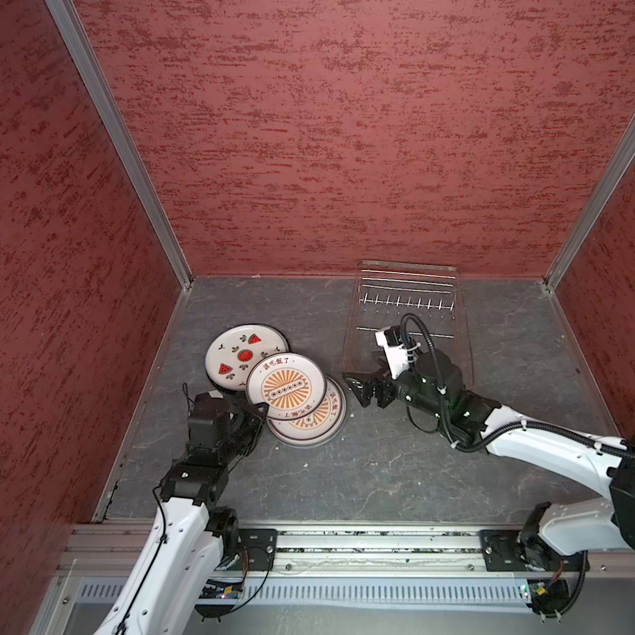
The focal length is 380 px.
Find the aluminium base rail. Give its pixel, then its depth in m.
(300, 552), 0.765 m
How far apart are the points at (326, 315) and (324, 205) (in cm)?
32.0
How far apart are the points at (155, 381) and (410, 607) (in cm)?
81.0
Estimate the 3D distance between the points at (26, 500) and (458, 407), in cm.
76.0
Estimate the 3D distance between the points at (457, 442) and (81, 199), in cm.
87.5
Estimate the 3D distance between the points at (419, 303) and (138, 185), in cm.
80.9
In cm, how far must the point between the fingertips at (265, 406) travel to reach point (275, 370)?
9.5
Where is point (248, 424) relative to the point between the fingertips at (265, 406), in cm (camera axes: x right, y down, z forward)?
-0.8, 1.0, -10.2
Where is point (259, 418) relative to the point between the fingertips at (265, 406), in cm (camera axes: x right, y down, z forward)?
1.5, -0.3, -11.3
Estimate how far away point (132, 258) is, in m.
0.982
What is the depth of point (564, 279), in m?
1.241
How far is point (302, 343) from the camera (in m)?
1.093
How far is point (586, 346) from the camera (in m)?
1.121
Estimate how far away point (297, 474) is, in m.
0.850
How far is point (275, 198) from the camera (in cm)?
104.8
